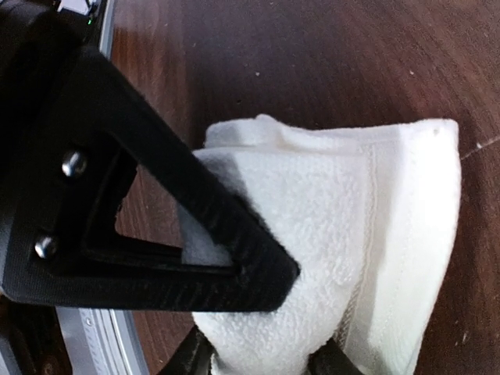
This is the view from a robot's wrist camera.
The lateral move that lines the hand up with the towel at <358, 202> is 2.8 centimetres right.
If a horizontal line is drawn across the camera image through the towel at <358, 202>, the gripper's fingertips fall below it.
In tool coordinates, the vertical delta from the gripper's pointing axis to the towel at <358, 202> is 5.4 centimetres up.
